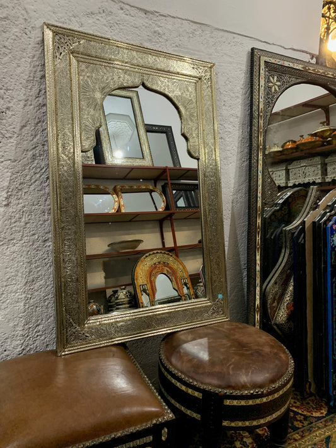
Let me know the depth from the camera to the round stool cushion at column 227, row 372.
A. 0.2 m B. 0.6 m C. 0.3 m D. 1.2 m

D. 1.2 m

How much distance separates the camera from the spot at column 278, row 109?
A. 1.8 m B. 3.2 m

A. 1.8 m

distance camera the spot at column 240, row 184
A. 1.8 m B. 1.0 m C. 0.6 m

A. 1.8 m

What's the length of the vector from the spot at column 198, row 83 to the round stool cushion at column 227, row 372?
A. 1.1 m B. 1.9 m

A. 1.1 m

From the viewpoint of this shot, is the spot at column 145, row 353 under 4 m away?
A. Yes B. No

A. Yes

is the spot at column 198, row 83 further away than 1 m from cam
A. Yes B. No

A. Yes

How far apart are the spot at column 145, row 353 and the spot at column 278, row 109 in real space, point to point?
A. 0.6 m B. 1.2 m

B. 1.2 m

